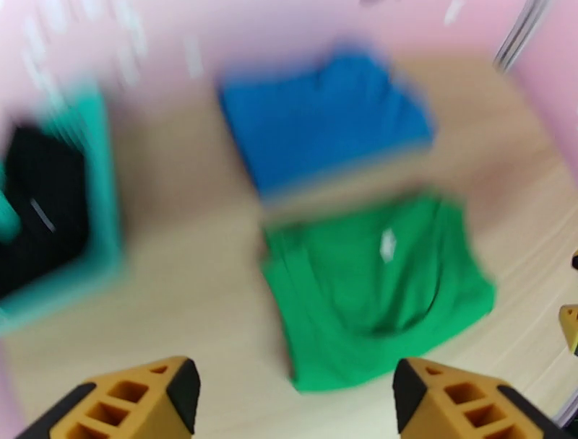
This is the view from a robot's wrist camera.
### Could you work out how far sideways the hand has to go to line up with the green garment at (x=376, y=289)?
1. 86 mm left
2. 86 mm right
2

### What's the forward offset of the green garment at (x=376, y=289) from the fingertips along the tool axis?
1. 181 mm
2. 84 mm
1

